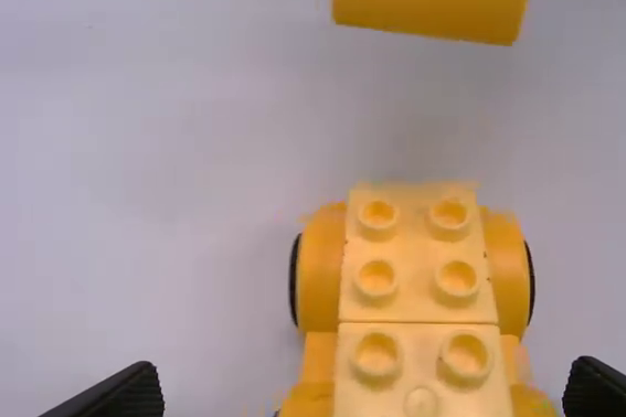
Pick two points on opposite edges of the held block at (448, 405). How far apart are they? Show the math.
True span ≈ 3.1 cm
Opposite edges: (335, 405), (510, 405)
Span in pixels = 510 - 335 = 175 px
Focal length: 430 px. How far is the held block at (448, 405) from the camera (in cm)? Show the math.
Depth = focal length * true span / span in pixels = 430 * 3.1 / 175 = 7.6 cm
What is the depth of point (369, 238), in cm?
9.8
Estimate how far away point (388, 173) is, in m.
0.17
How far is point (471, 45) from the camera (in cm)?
21.9
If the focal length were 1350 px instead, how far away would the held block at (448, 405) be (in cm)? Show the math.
Depth = focal length * true span / span in pixels = 1350 * 3.1 / 175 = 23.9 cm
